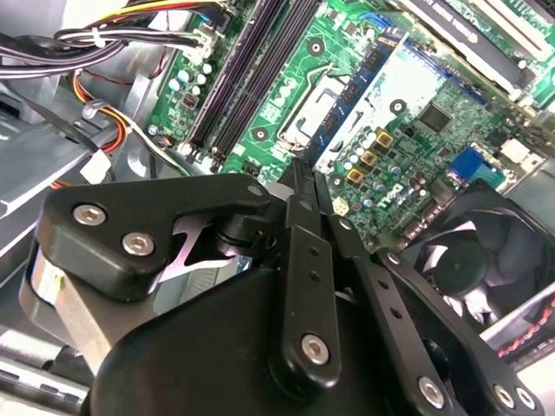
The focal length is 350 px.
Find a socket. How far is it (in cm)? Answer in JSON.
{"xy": [313, 94], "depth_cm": 25.1}
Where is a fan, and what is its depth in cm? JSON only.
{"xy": [468, 259], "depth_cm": 20.4}
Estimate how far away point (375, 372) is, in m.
0.075
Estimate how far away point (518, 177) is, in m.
0.245
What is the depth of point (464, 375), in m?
0.088
